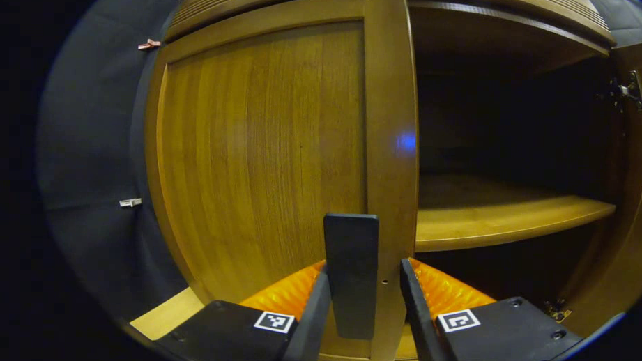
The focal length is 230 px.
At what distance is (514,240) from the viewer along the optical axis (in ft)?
0.428

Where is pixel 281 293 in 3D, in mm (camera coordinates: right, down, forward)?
(-24, 70, 108)

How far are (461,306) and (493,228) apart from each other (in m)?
0.112

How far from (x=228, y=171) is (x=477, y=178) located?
0.394 meters

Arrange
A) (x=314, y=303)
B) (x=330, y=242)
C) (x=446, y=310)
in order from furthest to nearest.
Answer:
(x=330, y=242), (x=314, y=303), (x=446, y=310)

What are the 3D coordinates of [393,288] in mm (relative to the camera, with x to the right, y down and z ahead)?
(54, 104, 159)

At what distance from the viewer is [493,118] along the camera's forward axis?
0.396 metres

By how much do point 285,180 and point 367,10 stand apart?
0.161 m

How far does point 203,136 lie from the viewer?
18.0cm

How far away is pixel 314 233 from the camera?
0.170 metres

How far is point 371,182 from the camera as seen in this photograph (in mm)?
147

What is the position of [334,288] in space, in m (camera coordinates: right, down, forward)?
(0.005, 0.081, 0.131)

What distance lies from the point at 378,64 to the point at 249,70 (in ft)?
0.338

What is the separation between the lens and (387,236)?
151mm

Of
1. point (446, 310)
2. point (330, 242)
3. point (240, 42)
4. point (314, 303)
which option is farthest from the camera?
point (240, 42)

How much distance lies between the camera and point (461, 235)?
0.483ft

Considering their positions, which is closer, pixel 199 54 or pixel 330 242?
pixel 330 242

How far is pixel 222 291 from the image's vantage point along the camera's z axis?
0.754 feet

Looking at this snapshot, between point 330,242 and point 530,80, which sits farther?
point 530,80

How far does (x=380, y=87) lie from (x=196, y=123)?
16.5cm

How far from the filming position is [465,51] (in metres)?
0.216

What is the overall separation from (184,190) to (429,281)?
228 mm

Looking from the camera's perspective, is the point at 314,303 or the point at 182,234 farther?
the point at 182,234
